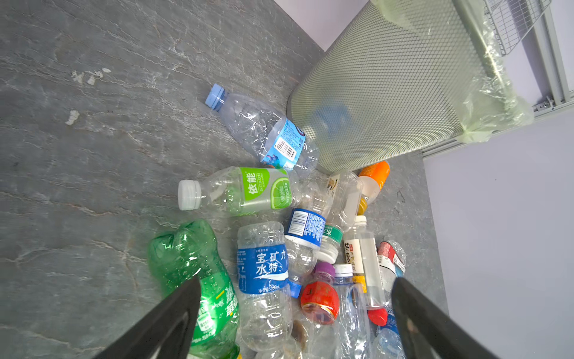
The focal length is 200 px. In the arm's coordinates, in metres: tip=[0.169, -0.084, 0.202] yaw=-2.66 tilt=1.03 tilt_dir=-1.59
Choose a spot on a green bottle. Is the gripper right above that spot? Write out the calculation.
Green bottle: pixel (182, 253)
Where the gripper would land: (184, 277)
Error right in the picture ≈ -0.019 m
Error up in the picture ≈ 0.021 m
Picture right, in the arm's axes = (cos(yaw), sin(yaw)) = (cos(-2.66), sin(-2.66)) = (-0.886, -0.463)
Picture up, in the arm's axes = (-sin(yaw), cos(yaw)) = (0.463, -0.886)
Move = error right * picture right + error up * picture up = -0.019 * (-0.886, -0.463) + 0.021 * (0.463, -0.886) = (0.027, -0.010) m
Target = tip + move = (0.169, -0.084) + (0.027, -0.010) = (0.196, -0.094) m
Length of the move = sqrt(0.027^2 + (-0.010)^2) = 0.029 m
Lined up (within 0.02 m)? 0.029 >= 0.02, so no
